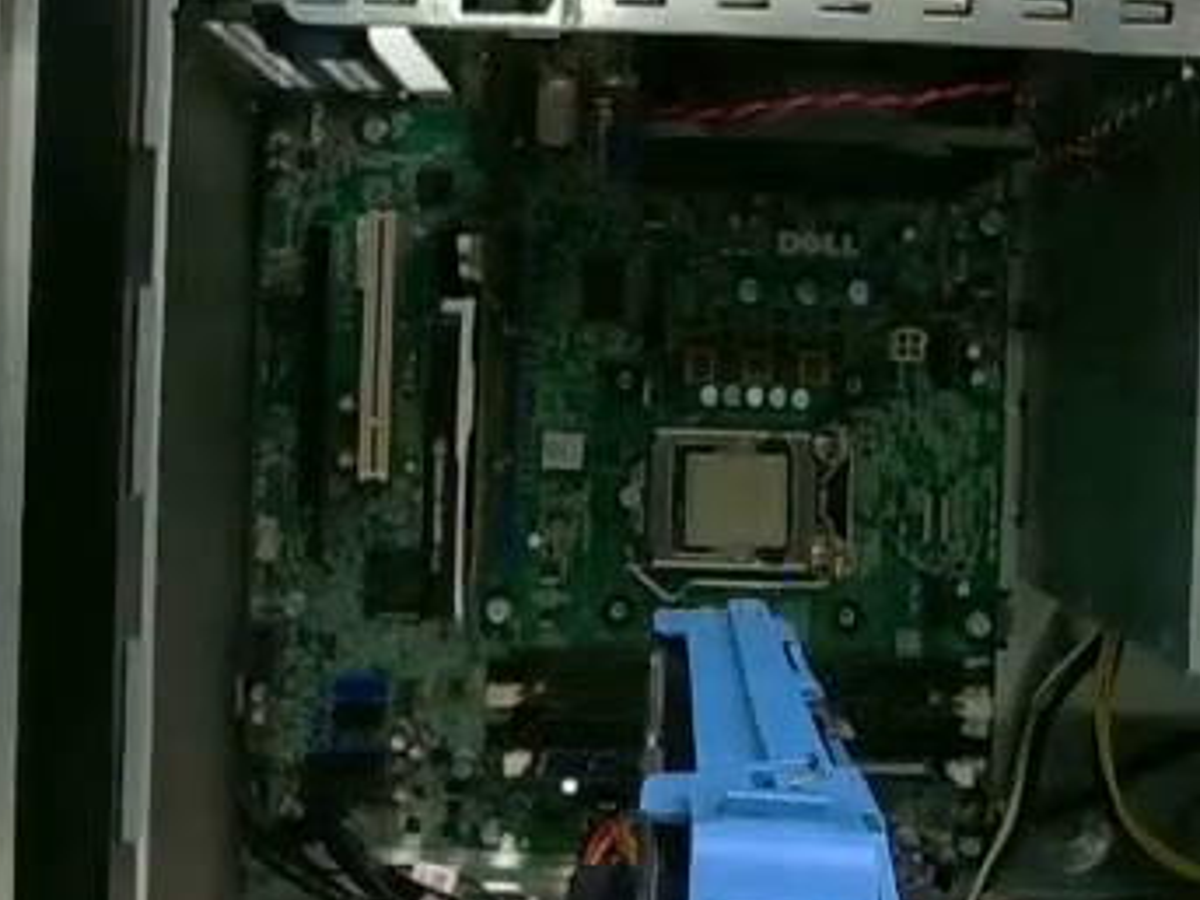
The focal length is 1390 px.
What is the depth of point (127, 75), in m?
0.296
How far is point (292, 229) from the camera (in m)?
0.449
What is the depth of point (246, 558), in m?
0.444
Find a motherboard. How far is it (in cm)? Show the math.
Position in the image: (575, 393)
Edges: (258, 466), (1006, 493)
Span in pixels = √((1006 − 258)² + (493 − 466)²) = 748 px
True span ≈ 24.4 cm
Depth = focal length × true span ÷ span in pixels = 1390 × 24.4 ÷ 748 = 45.3 cm
